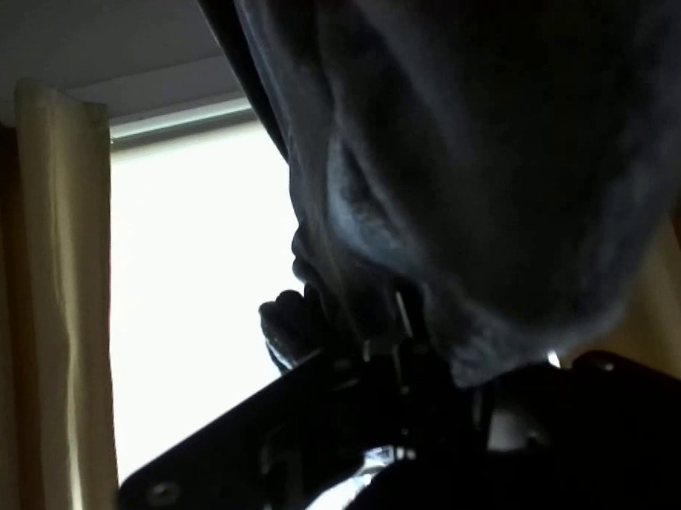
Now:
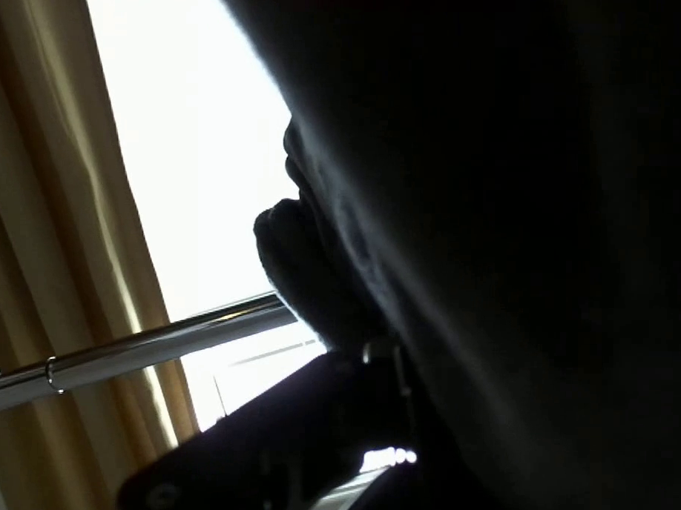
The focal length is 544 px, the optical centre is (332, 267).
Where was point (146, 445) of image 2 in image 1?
out of view
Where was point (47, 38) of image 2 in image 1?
[63, 212]
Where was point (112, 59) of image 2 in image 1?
[122, 238]
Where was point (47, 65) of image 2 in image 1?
[56, 236]
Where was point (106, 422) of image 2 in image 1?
out of view
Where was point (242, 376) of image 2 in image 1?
out of view
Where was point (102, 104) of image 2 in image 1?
[101, 279]
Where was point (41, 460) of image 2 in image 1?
out of view
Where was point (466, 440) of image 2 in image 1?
on the gripper
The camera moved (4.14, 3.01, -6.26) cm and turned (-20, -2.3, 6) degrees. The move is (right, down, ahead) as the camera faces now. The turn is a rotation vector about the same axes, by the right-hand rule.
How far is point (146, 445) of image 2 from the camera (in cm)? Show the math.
In image 1: out of view, so can't triangulate
Estimated depth ≈ 121.9 cm
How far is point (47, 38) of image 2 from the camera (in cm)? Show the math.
In image 1: (63, 212)
Lens distortion: small
Without the rotation = (63, 212) rotated by (20, 2.3, -6) degrees = (51, 39)
Shift in x = 51 − 47 = 4 px, too small to triangulate
Estimated depth ≈ 112.0 cm
